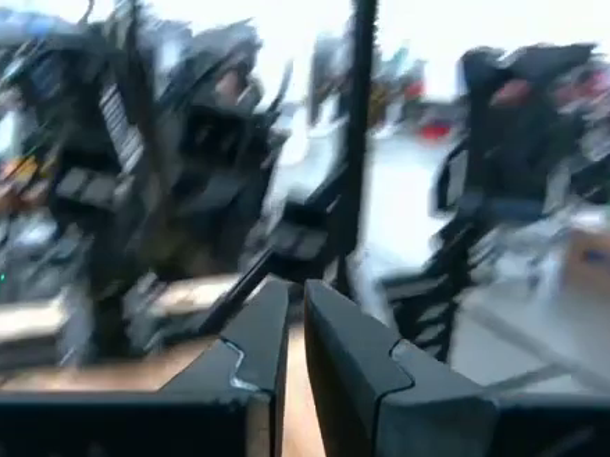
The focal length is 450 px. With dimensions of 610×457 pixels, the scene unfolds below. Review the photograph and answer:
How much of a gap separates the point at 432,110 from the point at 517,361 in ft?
10.67

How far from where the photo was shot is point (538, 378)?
215.3 centimetres

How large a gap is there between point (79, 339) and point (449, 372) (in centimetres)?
62.3

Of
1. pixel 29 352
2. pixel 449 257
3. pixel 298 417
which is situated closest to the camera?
pixel 298 417

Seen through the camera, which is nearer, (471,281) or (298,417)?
(298,417)

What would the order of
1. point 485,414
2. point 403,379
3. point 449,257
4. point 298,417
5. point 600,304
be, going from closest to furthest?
point 485,414 → point 403,379 → point 298,417 → point 449,257 → point 600,304

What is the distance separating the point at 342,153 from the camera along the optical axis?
2.166 ft

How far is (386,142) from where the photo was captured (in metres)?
4.99

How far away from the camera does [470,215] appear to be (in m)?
0.79

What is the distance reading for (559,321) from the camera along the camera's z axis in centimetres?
271.6

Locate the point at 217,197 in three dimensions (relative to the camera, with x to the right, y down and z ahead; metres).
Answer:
(-0.057, -0.020, 0.286)

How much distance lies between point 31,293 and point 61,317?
6.206 feet

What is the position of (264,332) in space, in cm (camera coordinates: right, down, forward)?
(-0.7, 1.7, 7.5)

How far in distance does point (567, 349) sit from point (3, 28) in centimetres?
522.9

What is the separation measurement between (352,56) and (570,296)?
2989 mm

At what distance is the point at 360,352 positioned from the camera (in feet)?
0.23

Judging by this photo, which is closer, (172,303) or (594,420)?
(594,420)

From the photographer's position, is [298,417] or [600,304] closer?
[298,417]

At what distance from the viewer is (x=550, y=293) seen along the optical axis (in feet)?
10.06

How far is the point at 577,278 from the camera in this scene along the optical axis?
10.557 ft

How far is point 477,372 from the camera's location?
85.23 inches

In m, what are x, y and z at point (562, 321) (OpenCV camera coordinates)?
(1.467, 0.534, 2.718)

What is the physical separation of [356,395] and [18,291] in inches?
101.95
